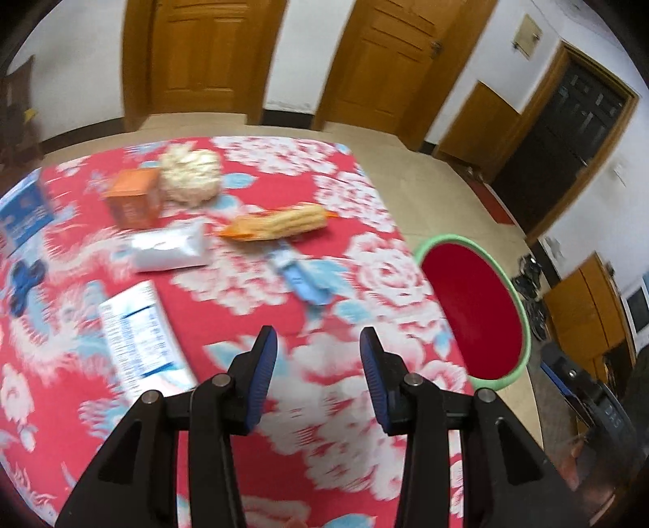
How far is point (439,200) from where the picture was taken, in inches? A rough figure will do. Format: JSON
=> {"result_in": 59}
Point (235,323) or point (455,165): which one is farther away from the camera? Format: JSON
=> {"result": "point (455,165)"}
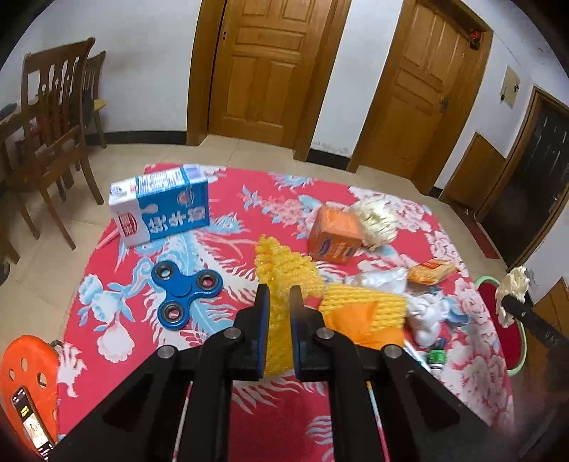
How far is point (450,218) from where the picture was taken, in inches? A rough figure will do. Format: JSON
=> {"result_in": 66}
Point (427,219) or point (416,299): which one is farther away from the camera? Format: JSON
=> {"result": "point (427,219)"}
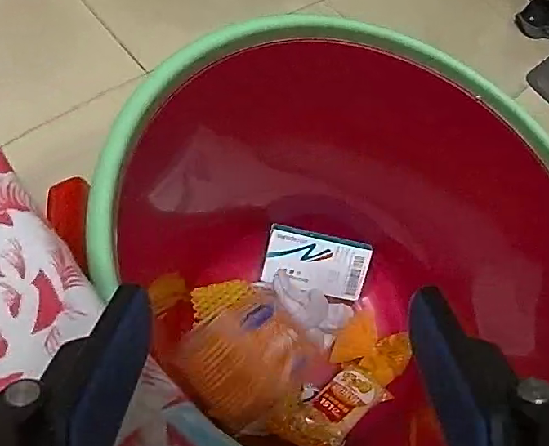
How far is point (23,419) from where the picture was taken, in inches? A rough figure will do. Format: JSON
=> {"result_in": 3}
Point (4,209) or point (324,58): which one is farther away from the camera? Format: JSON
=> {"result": "point (324,58)"}
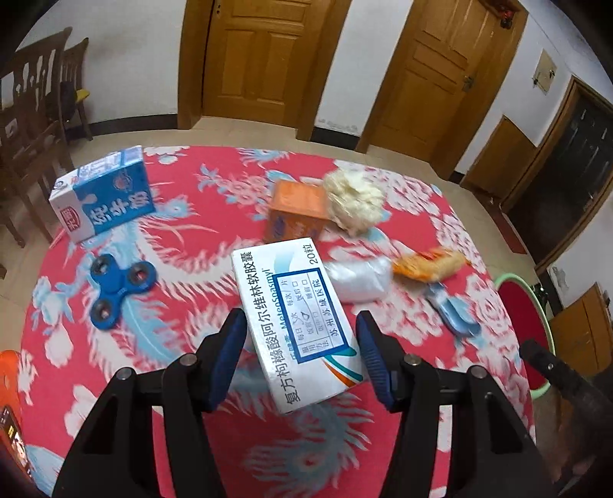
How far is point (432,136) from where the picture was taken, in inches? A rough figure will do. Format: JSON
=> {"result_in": 68}
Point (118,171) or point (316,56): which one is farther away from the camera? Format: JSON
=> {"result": "point (316,56)"}
